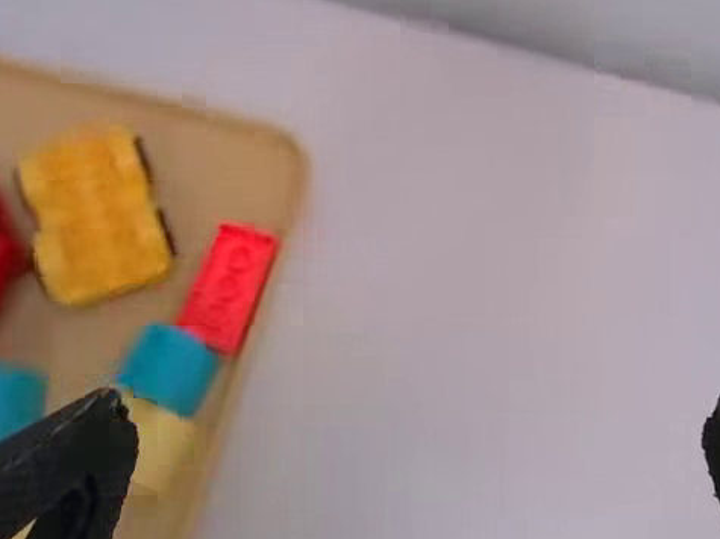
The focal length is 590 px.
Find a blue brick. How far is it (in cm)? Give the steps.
Pixel: (170, 365)
Edge pixels: (132, 350), (209, 389)
Apparent size = √((209 - 132)² + (389 - 350)²) = 86 px
Actual size ≈ 4.1 cm
Distance from the camera = focal length · actual size / apparent size = 590 · 4.1 / 86 = 28.1 cm
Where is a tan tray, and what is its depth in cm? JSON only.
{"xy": [296, 165], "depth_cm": 36.3}
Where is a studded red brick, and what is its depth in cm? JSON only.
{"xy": [231, 283], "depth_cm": 30.9}
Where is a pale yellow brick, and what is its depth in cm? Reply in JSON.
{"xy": [161, 448], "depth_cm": 26.6}
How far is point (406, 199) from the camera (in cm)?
36.3
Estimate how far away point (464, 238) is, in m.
0.355
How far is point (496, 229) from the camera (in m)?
0.361
